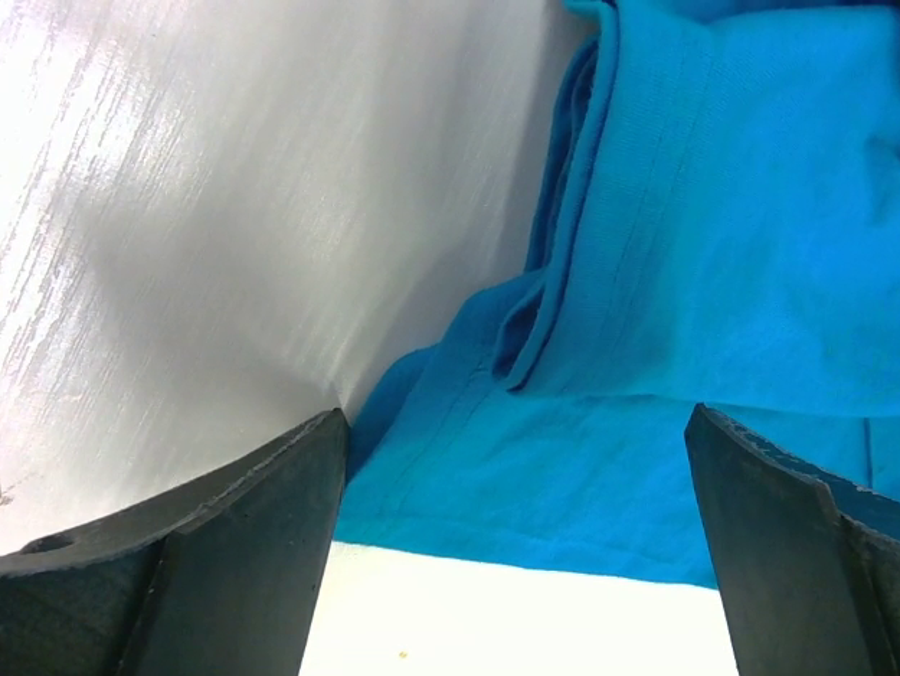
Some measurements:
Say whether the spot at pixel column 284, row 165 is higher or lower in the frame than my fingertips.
higher

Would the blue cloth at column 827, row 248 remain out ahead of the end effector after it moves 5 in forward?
no

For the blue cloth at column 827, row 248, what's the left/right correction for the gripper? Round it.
right: 10 cm

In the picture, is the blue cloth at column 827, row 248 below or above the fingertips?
above

